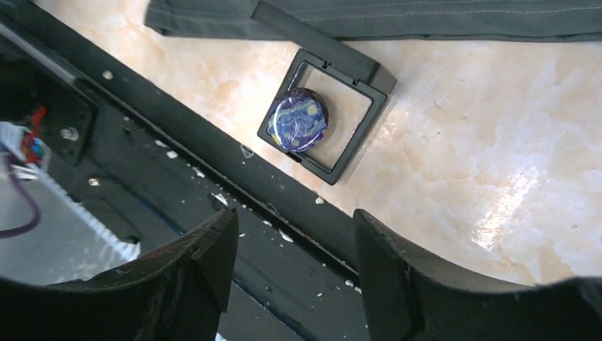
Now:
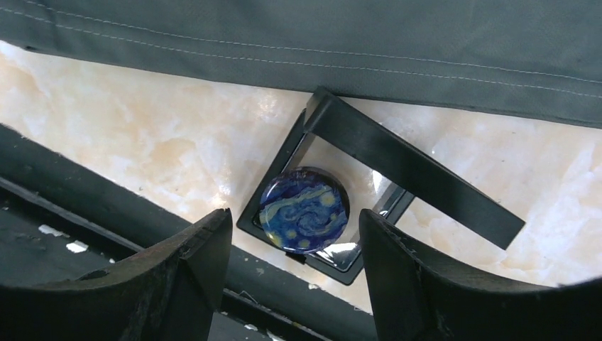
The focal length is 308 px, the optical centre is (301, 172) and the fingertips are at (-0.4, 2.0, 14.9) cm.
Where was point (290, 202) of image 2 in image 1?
[287, 112]
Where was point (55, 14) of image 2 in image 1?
[174, 10]
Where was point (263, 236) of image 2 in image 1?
[271, 139]
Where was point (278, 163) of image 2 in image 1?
[283, 87]
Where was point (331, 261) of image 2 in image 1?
[319, 163]
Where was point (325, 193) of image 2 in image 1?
[310, 105]
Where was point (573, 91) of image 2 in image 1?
[519, 11]
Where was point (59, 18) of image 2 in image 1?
[176, 12]
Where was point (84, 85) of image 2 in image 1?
[185, 52]
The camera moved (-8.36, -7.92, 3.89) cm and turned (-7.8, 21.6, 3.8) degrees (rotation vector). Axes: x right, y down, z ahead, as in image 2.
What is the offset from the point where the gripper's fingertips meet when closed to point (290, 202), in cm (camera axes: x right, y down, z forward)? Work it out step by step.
Same point in image 1: (287, 112)
Lens distortion: small
Corrected for the turn = (287, 112) rotated by (7.8, -21.6, -3.8) degrees = (153, 64)
Parallax in y = 64 − 202 = -138 px
Pixels from centre = 64 − 172 = -108 px
Depth = (focal length × move down − pixels from centre × move ahead) ÷ parallax = (308 × (-7.92) − (-108) × 3.89) ÷ (-138) = (-2439.36 − (-420.12)) ÷ (-138) = -2019.24 ÷ (-138) = 14.6 cm
Right of the camera = (x − centre x) × depth ÷ focal length = (290 − 301) × 14.6 ÷ 308 = -0.5 cm
Down from the camera = (y − centre y) × depth ÷ focal length = (202 − 172) × 14.6 ÷ 308 = 1.4 cm
From the fingertips = (right, down, depth) − fingertips = (-0.5, 1.4, 14.6) − (-0.4, 2.0, 14.9) = (-0.1, -0.6, -0.3) cm
Is that point where the fingertips would close? yes
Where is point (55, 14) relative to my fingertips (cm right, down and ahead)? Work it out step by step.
Same point in image 1: (174, 10)
Lens distortion: small
Corrected for the turn = (174, 10) rotated by (7.8, -21.6, -3.8) degrees = (-42, -95)
Parallax in y = -95 − 14 = -109 px
Pixels from centre = -95 − 172 = -267 px
Depth = (focal length × move down − pixels from centre × move ahead) ÷ parallax = (308 × (-7.92) − (-267) × 3.89) ÷ (-109) = (-2439.36 − (-1038.63)) ÷ (-109) = -1400.73 ÷ (-109) = 12.9 cm
Right of the camera ≈ -10.5 cm
Down from the camera ≈ -6.8 cm
From the fingertips = (right, down, depth) − fingertips = (-10.5, -6.8, 12.9) − (-0.4, 2.0, 14.9) = (-10.1, -8.8, -2.0) cm
Is that point where the fingertips would close? no
